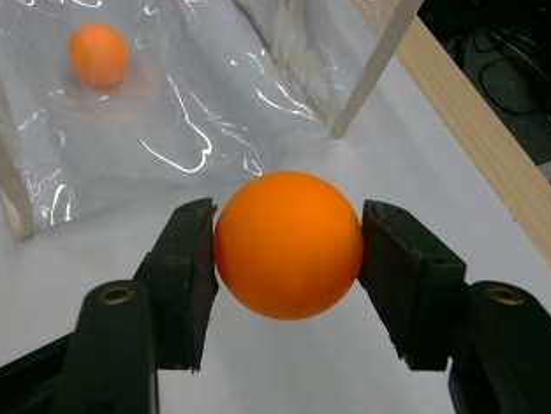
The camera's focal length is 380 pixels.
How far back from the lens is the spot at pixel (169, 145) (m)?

Roughly 0.267 metres.

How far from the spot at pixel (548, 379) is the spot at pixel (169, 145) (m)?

Roughly 0.251 metres.

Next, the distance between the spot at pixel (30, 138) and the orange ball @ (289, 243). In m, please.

Roughly 0.237 metres.

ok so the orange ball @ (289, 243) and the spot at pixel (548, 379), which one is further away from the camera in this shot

The orange ball @ (289, 243).

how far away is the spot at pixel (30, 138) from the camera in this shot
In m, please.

Roughly 0.241 metres.

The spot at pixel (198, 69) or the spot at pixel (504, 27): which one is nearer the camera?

The spot at pixel (198, 69).

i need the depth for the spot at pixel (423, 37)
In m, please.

Roughly 0.436 metres.

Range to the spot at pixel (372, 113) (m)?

Roughly 0.334 metres.

